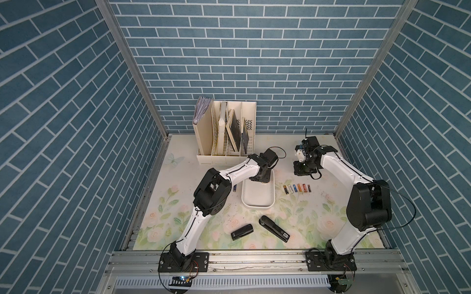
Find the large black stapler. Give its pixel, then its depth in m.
(264, 221), 0.813 m
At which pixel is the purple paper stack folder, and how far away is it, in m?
(204, 102), 0.969 m
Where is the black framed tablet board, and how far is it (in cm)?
(233, 130), 100.8 cm
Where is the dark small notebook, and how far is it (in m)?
(245, 138), 1.191 m
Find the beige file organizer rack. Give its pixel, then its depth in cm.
(224, 135), 98.9 cm
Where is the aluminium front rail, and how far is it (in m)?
(119, 263), 0.764 m
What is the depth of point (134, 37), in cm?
81.5
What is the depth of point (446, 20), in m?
0.606
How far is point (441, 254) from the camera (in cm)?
61.3
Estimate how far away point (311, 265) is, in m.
0.741
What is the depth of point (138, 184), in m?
0.963
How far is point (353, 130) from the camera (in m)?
1.101
